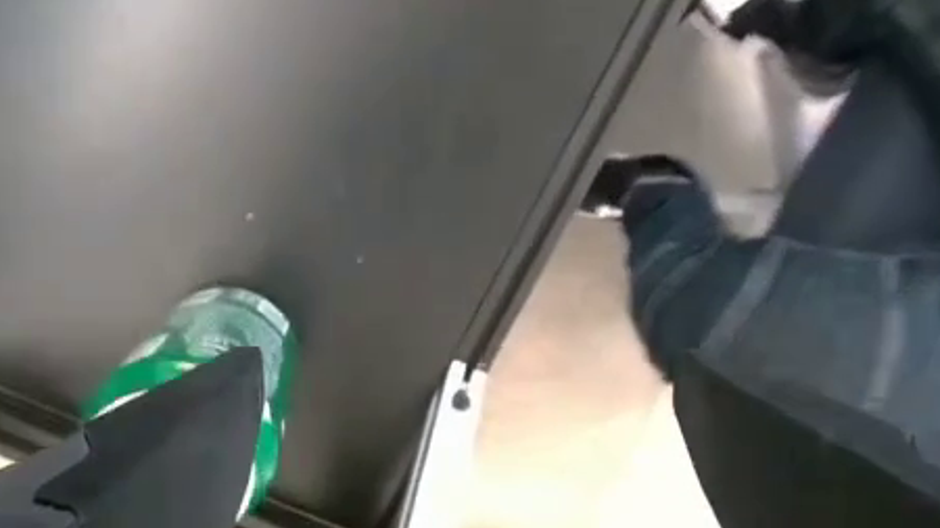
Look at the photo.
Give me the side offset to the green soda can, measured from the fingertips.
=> 9.2 centimeters left
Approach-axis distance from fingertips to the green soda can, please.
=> approximately 18.0 centimeters
